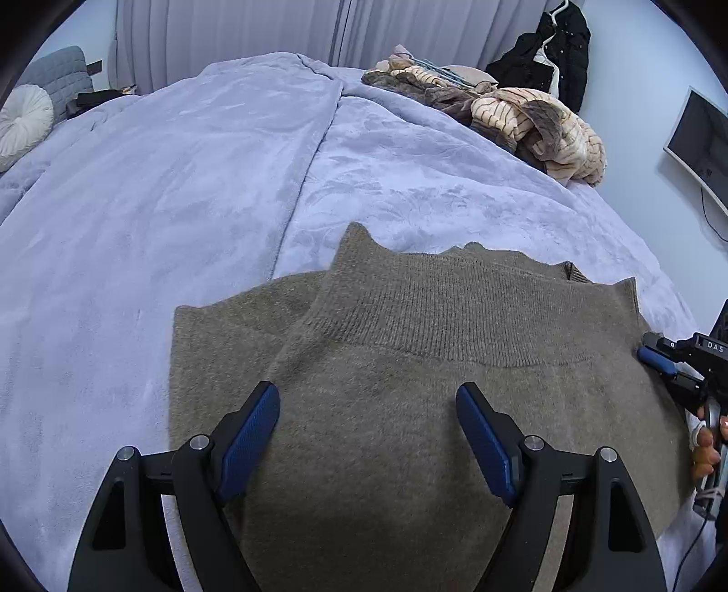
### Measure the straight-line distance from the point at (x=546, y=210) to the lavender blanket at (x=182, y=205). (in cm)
39

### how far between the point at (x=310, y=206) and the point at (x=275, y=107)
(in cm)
33

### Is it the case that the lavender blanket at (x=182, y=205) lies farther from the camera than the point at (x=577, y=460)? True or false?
True

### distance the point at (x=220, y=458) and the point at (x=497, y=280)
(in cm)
19

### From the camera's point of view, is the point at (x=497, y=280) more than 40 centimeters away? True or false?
False

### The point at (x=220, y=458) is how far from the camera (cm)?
6

